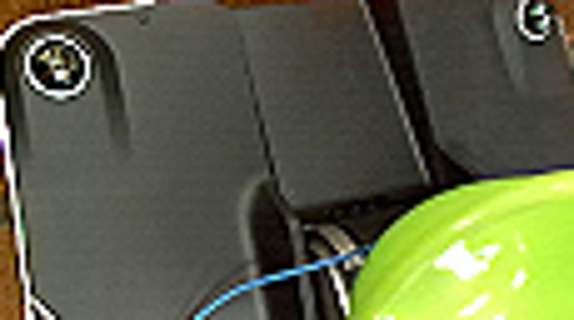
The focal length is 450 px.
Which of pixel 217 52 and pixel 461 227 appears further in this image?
pixel 217 52

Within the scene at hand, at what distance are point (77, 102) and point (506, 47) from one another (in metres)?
0.49

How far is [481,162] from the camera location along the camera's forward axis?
52.2cm

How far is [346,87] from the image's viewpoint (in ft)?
1.73

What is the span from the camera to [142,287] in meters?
0.38

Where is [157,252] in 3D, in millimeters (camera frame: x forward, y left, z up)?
(388, 114, -81)

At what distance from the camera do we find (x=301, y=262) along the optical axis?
367 mm

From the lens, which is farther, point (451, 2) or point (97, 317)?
point (451, 2)

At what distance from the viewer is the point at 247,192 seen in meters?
0.42

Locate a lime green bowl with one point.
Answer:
(516, 277)

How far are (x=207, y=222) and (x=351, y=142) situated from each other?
0.19 metres

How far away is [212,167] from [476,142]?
304mm

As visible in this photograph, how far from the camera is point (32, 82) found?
1.267 feet

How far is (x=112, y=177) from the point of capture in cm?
39.3

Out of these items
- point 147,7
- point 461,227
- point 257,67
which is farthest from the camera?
point 257,67

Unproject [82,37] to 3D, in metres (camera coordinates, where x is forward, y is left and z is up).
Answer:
(0.406, 0.187, 0.112)

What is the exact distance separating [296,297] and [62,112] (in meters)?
0.26

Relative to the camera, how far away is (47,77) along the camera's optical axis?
389mm
